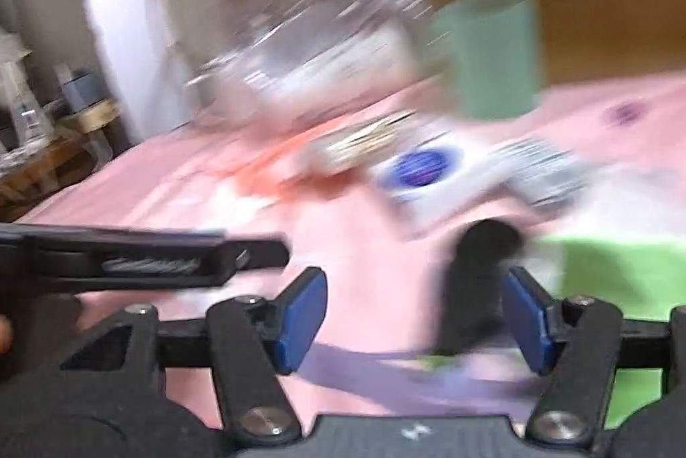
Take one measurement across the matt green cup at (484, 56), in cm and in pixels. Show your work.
Actual size ≈ 9.6 cm
Opposite edges: (435, 60), (540, 52)
Size in pixels = sqrt((540 - 435)^2 + (60 - 52)^2) = 105 px
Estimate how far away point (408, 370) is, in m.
0.193
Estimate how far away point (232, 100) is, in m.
0.514
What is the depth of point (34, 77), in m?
0.710
